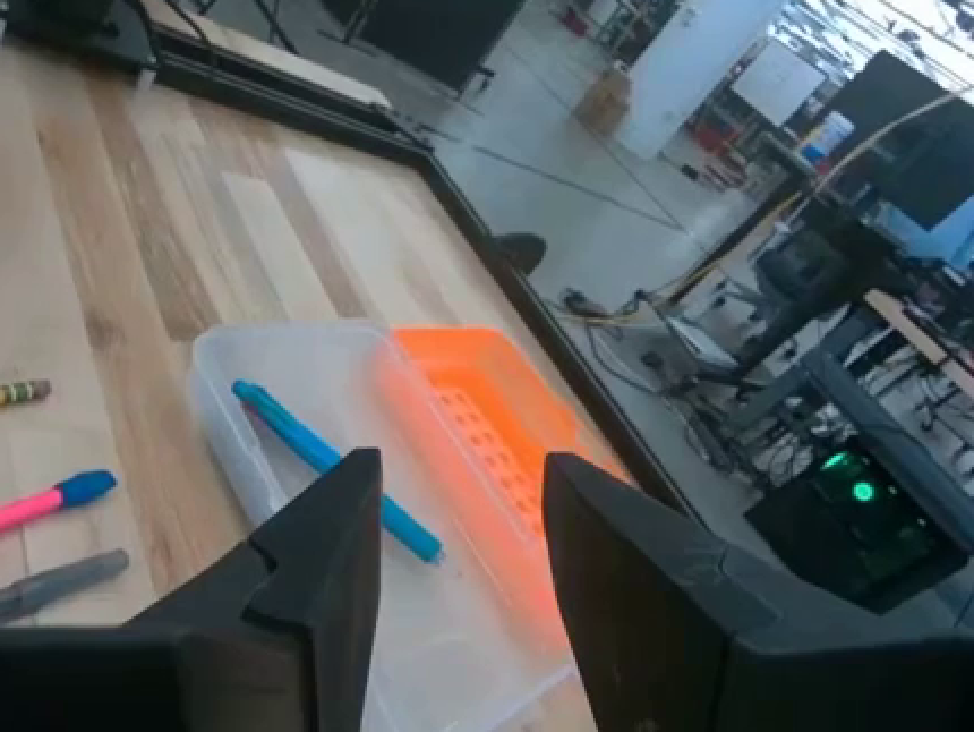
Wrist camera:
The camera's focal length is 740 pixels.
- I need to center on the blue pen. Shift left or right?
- Left
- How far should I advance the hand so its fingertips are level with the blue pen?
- Roughly 236 millimetres
